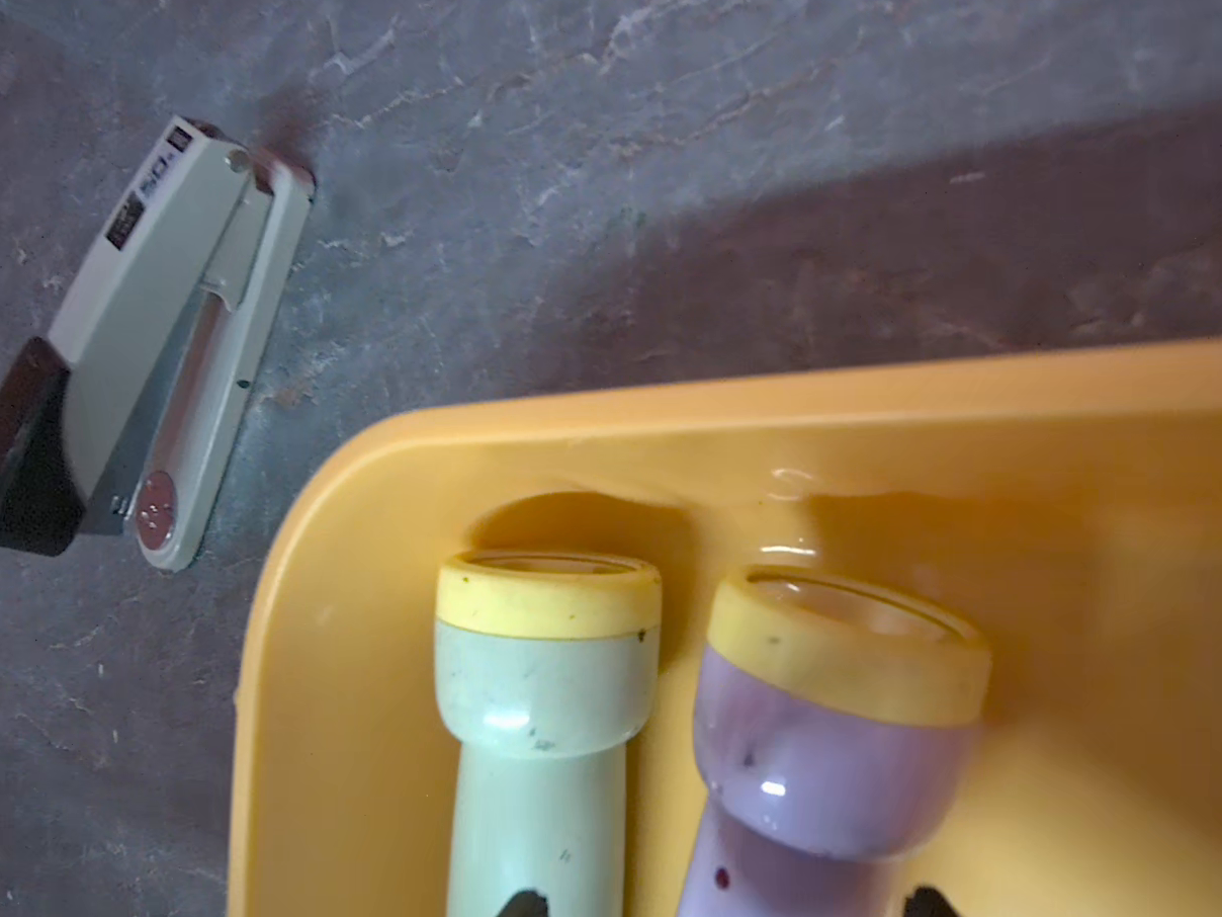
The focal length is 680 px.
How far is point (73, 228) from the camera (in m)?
0.33
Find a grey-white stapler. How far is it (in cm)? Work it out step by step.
Location: (135, 343)
Edge pixels: (66, 549), (218, 129)
Size in pixels = √((218 - 66)² + (549 - 129)²) = 447 px
Real size ≈ 14.2 cm
Depth = focal length · real size / size in pixels = 680 · 14.2 / 447 = 21.6 cm
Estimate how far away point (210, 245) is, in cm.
22.3
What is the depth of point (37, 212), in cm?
34.8
